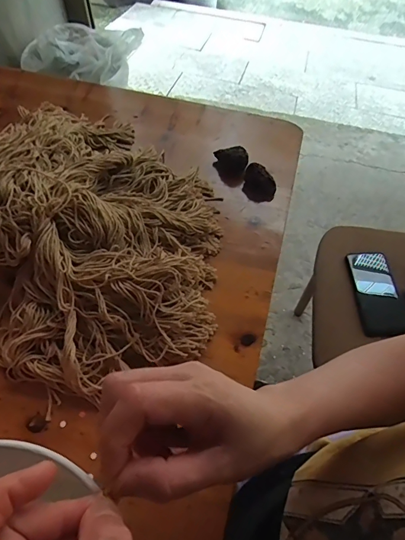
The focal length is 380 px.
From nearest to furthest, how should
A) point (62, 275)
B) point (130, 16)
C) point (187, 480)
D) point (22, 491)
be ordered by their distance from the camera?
point (22, 491), point (187, 480), point (62, 275), point (130, 16)

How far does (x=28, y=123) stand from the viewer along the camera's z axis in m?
0.463

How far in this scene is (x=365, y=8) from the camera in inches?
84.17

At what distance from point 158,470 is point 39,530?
57 millimetres

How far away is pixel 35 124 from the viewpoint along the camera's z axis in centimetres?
45.1

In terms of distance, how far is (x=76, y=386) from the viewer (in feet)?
1.118

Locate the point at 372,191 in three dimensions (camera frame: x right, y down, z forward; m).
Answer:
(0.598, -0.276, 1.351)

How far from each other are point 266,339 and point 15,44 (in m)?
1.109

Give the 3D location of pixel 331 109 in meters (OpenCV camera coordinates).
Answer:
(0.584, -0.726, 1.735)

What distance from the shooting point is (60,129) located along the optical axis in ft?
1.521

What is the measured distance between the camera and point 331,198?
132.3cm

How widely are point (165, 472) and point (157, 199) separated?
11.60 inches

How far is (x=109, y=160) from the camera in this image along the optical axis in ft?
1.416

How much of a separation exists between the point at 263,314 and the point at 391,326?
16.79 inches

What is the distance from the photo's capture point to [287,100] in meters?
1.703

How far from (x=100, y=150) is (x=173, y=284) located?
236 millimetres

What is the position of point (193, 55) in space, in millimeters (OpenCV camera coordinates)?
(-41, -1032, 1854)

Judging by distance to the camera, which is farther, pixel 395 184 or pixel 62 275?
pixel 395 184

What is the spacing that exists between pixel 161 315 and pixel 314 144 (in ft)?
4.220

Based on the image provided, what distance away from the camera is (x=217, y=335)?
38.2cm

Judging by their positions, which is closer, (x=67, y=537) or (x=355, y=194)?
(x=67, y=537)

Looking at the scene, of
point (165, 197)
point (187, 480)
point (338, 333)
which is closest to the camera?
point (187, 480)
